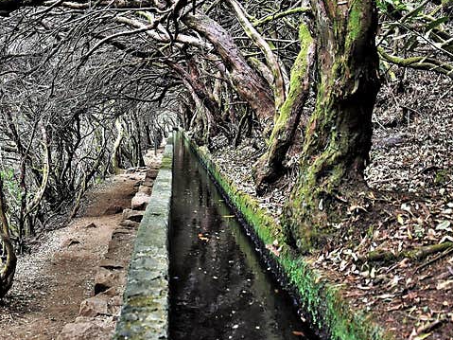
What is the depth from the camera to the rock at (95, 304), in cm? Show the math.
Edge pixels: (78, 312), (111, 309)
True span parallel to the image plane ≈ 34.9 cm
Apparent span = √((111 − 78)² + (312 − 309)²) = 33 px
Focal length ≈ 550 px
Distance from the camera = focal length × true span / apparent span = 550 × 34.9 / 33 = 581.7 cm
